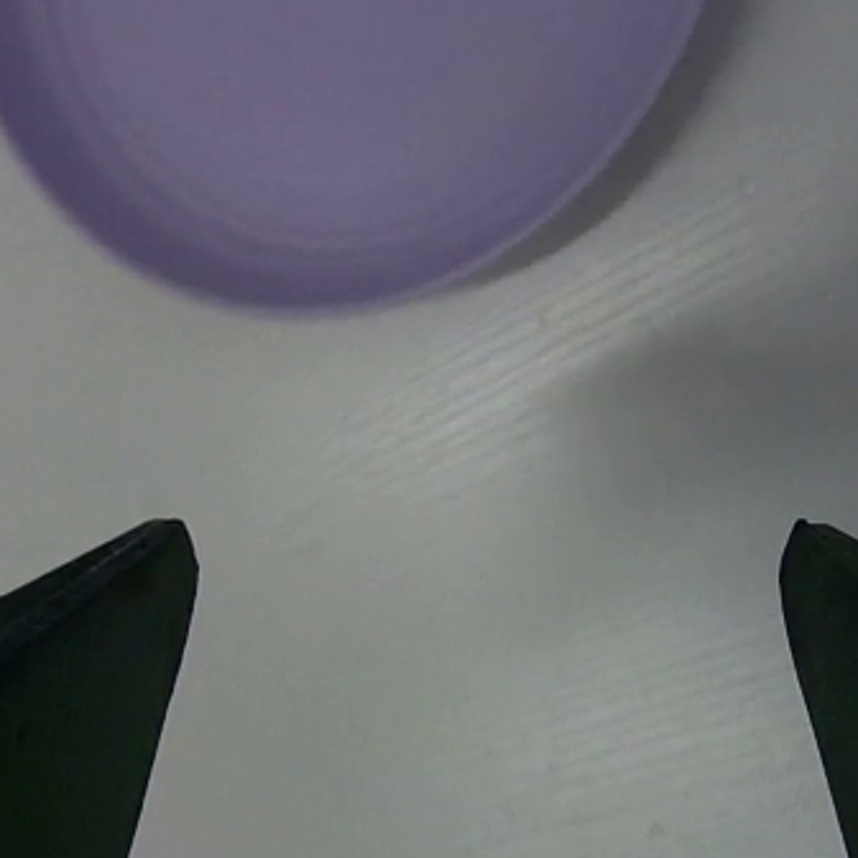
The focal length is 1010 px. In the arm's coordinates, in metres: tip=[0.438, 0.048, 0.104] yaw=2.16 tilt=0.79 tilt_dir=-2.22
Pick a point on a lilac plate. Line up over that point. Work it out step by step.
Lilac plate: pixel (351, 26)
Spot straight below the gripper: (617, 444)
Offset right in the image ≈ -0.065 m
Offset up in the image ≈ 0.101 m
Image right, in the arm's axes = (cos(yaw), sin(yaw)) = (cos(2.16), sin(2.16)) = (-0.556, 0.831)
Image up, in the arm's axes = (-sin(yaw), cos(yaw)) = (-0.831, -0.556)
Move = offset right × image right + offset up × image up = -0.065 × (-0.556, 0.831) + 0.101 × (-0.831, -0.556) = (-0.048, -0.110) m
Goal = tip + move = (0.438, 0.048) + (-0.048, -0.110) = (0.390, -0.062) m
Length of the move = √((-0.048)² + (-0.110)²) = 0.120 m
Lined up before moving (within 0.02 m)? 0.120 ≥ 0.02, so no
